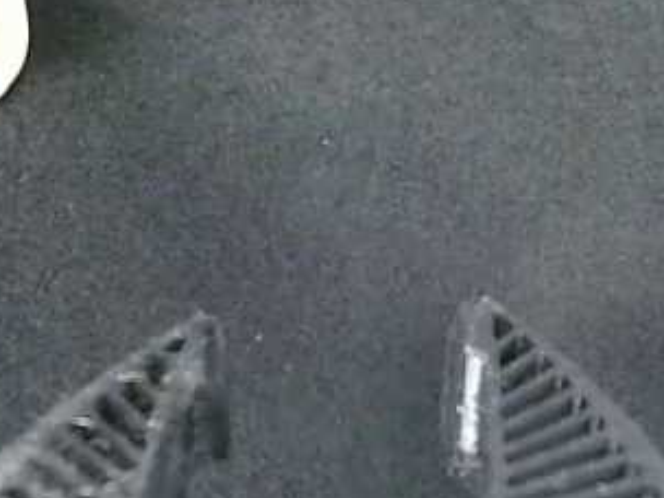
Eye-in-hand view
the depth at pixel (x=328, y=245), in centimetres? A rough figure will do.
It's 19 cm away.
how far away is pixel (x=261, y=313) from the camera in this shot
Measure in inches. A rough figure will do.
Around 7 in.
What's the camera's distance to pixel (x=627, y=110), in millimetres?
Pixel (x=627, y=110) sits about 199 mm away.
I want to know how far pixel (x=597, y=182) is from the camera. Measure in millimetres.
Maybe 195 mm.
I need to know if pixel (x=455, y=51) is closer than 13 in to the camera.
yes
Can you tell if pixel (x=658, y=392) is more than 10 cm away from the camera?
yes
